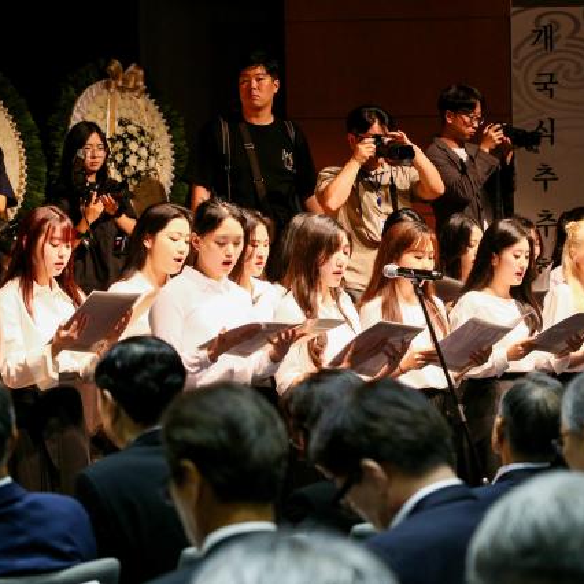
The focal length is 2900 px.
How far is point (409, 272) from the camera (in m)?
9.765
